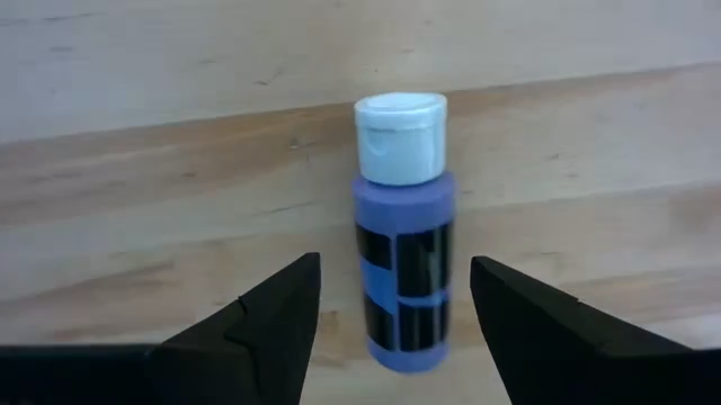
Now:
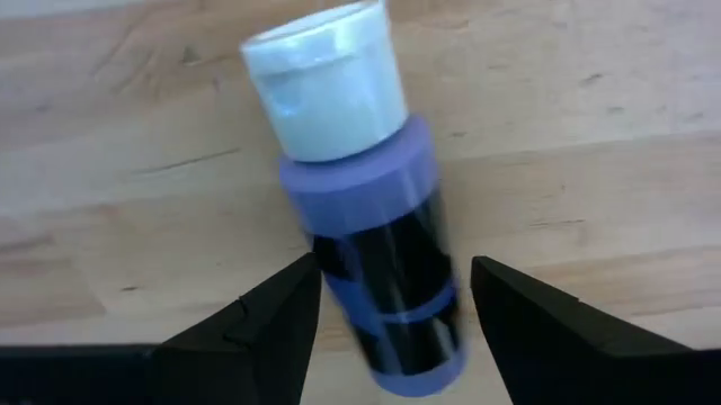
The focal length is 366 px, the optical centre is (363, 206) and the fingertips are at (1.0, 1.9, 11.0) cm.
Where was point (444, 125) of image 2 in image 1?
[460, 184]
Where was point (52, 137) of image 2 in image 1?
[191, 192]
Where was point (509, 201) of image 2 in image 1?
[498, 238]
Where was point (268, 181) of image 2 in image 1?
[333, 224]
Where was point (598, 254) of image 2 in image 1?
[570, 277]
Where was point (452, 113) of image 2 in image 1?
[465, 177]
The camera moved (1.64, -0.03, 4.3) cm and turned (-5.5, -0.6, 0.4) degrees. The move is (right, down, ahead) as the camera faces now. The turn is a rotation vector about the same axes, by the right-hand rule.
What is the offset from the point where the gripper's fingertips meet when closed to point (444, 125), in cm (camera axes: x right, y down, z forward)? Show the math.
Same point in image 1: (460, 184)
Lens distortion: small
Without the rotation = (460, 184) rotated by (5.5, 0.6, -0.4) degrees = (465, 148)
Shift in y = 148 - 125 = 23 px
Pixels from centre = 148 - 206 = -58 px
Depth = (focal length * move down - pixels from centre * move ahead) / shift = (366 * (-0.03) - (-58) * 4.3) / 23 = (-10.98 - (-249.4)) / 23 = 238.42 / 23 = 10.4 cm
Right of the camera = (x - centre x) * depth / focal length = (444 - 363) * 10.4 / 366 = 2.3 cm
Down from the camera = (y - centre y) * depth / focal length = (125 - 206) * 10.4 / 366 = -2.3 cm
Offset = (right, down, depth) - fingertips = (2.3, -2.3, 10.4) - (1.0, 1.9, 11.0) = (1.3, -4.2, -0.6) cm
If I closed now, would that point be between the fingertips? no
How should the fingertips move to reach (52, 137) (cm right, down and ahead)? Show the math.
Same point in image 1: (191, 192)
Lens distortion: small
Without the rotation = (191, 192) rotated by (5.5, 0.6, -0.4) degrees = (194, 158)
Shift in x = 194 - 52 = 142 px
Pixels from centre = 194 - 363 = -169 px
Depth = (focal length * move right - pixels from centre * move ahead) / shift = (366 * 1.64 - (-169) * 4.3) / 142 = (600.24 - (-726.7)) / 142 = 1326.94 / 142 = 9.3 cm
Right of the camera = (x - centre x) * depth / focal length = (52 - 363) * 9.3 / 366 = -7.9 cm
Down from the camera = (y - centre y) * depth / focal length = (137 - 206) * 9.3 / 366 = -1.8 cm
Offset = (right, down, depth) - fingertips = (-7.9, -1.8, 9.3) - (1.0, 1.9, 11.0) = (-8.9, -3.7, -1.7) cm
If I closed now, would that point be between the fingertips? no
